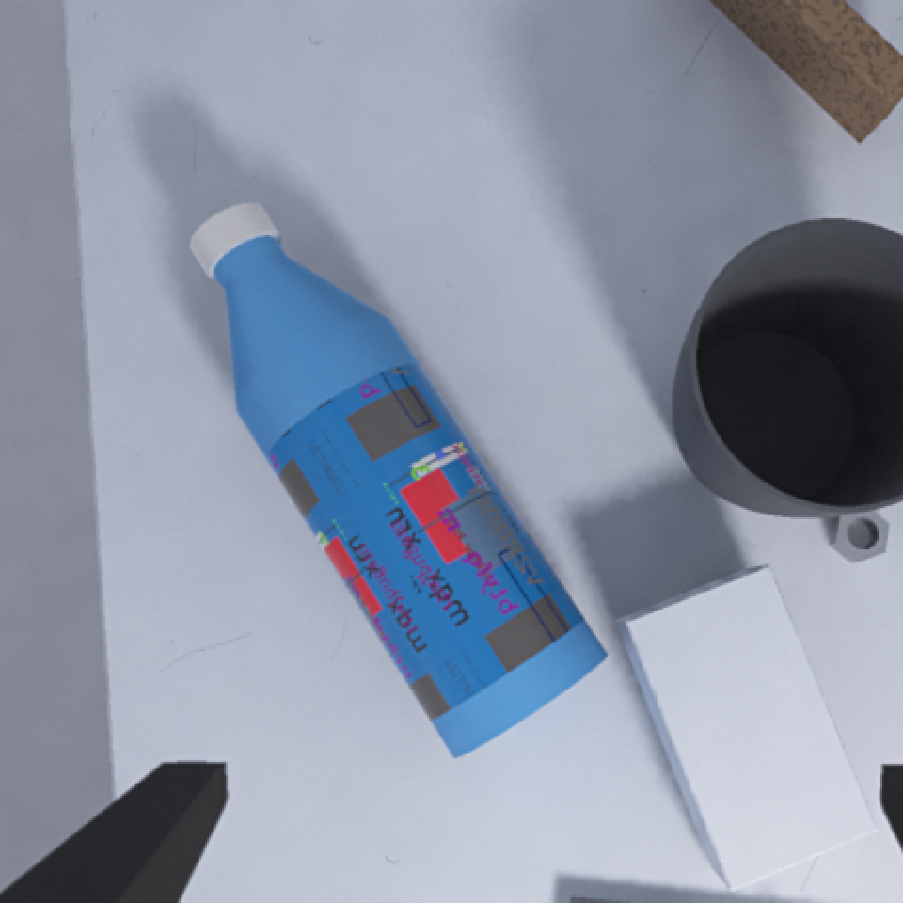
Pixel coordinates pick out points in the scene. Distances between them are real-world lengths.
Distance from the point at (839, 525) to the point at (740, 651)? 7 cm
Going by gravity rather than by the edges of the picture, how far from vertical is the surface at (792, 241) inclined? 2 degrees
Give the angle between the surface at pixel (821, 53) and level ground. 90 degrees
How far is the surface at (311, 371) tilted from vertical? 88 degrees
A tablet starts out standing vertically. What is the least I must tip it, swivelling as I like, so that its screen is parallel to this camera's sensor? 81 degrees
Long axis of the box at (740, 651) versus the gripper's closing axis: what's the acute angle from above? 69 degrees
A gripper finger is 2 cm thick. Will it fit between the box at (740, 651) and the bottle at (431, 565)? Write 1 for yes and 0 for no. 0
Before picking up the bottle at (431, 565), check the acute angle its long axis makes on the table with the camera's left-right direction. 58 degrees
